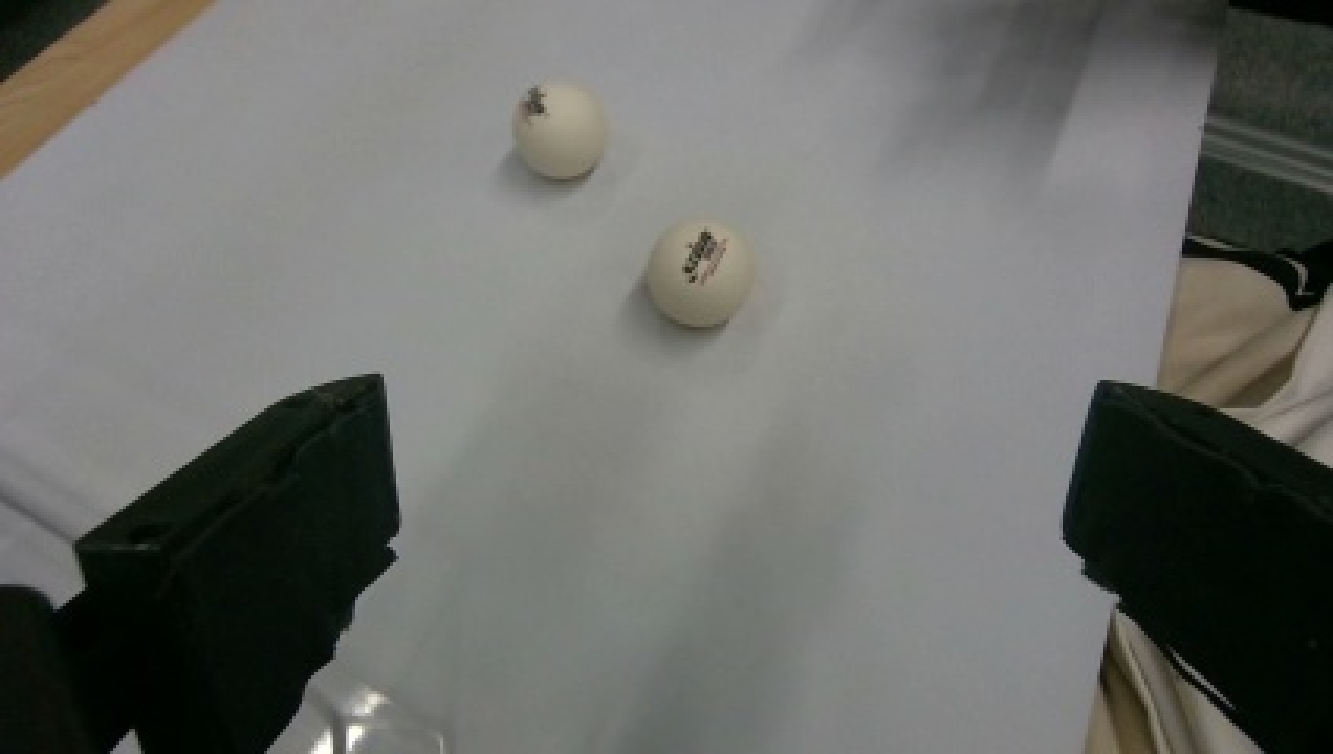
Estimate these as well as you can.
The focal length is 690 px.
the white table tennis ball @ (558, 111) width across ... 4 cm
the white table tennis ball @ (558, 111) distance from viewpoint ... 28 cm
